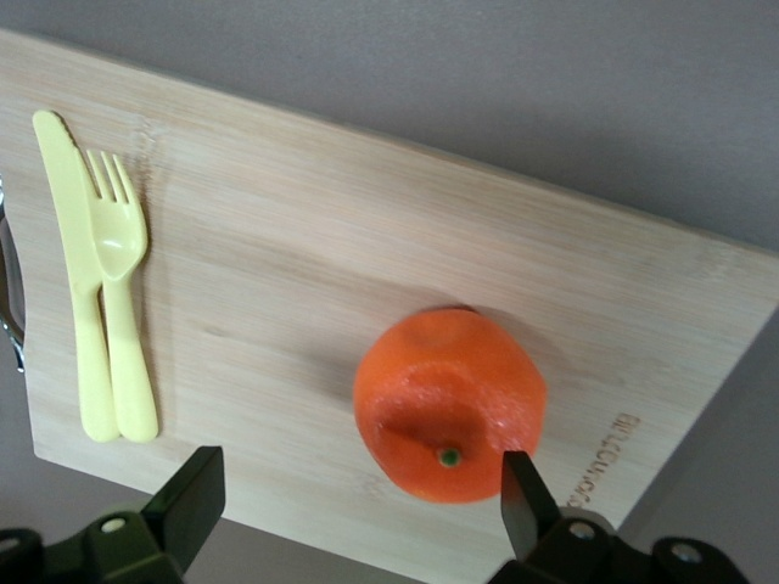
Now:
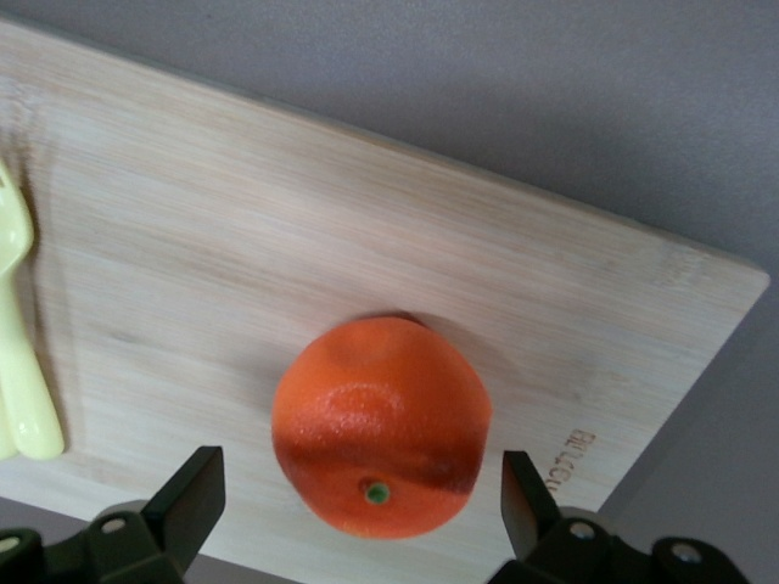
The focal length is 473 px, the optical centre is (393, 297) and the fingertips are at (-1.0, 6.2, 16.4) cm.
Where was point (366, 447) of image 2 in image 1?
[442, 416]
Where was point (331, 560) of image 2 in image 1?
[391, 539]
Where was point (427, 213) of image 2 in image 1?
[486, 217]
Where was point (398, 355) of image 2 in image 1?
[466, 339]
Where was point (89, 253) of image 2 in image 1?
[191, 258]
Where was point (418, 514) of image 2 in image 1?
[484, 478]
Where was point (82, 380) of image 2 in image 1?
[177, 370]
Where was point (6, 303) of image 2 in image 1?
[122, 302]
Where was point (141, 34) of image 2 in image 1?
[244, 74]
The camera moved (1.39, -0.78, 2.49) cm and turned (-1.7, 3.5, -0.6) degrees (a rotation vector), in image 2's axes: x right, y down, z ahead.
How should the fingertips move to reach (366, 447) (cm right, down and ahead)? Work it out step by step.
Same point in image 1: (442, 416)
Lens distortion: small
Without the rotation = (442, 416) rotated by (1.7, -3.5, 0.6) degrees = (412, 401)
Shift in x = 412 - 366 = 46 px
Pixels from centre = 412 - 393 = 19 px
Depth = (focal length * move right - pixels from centre * move ahead) / shift = (473 * 1.39 - 19 * 2.49) / 46 = (657.47 - 47.31) / 46 = 610.16 / 46 = 13.3 cm
Right of the camera = (x - centre x) * depth / focal length = (366 - 393) * 13.3 / 473 = -0.8 cm
Down from the camera = (y - centre y) * depth / focal length = (447 - 297) * 13.3 / 473 = 4.2 cm
From the fingertips = (right, down, depth) - fingertips = (-0.8, 4.2, 13.3) - (-1.0, 6.2, 16.4) = (0.2, -2.0, -3.1) cm
Between the fingers? no
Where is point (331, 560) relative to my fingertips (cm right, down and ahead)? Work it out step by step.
Same point in image 1: (391, 539)
Lens distortion: small
Without the rotation = (391, 539) rotated by (1.7, -3.5, 0.6) degrees = (360, 522)
Shift in y = 522 - 560 = -38 px
Pixels from centre = 522 - 297 = 225 px
Depth = (focal length * move down - pixels from centre * move ahead) / shift = (473 * (-0.78) - 225 * 2.49) / (-38) = (-368.94 - 560.25) / (-38) = -929.19 / (-38) = 24.5 cm
Right of the camera = (x - centre x) * depth / focal length = (331 - 393) * 24.5 / 473 = -3.2 cm
Down from the camera = (y - centre y) * depth / focal length = (560 - 297) * 24.5 / 473 = 13.6 cm
From the fingertips = (right, down, depth) - fingertips = (-3.2, 13.6, 24.5) - (-1.0, 6.2, 16.4) = (-2.2, 7.4, 8.1) cm
Between the fingers? no
